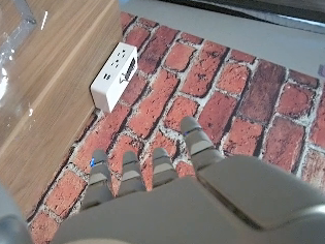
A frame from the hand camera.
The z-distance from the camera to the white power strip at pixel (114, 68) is 514 millimeters.
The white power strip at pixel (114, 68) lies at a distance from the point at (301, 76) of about 436 millimeters.
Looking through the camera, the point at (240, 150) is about 536 millimeters away.
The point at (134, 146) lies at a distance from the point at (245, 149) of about 228 millimeters.
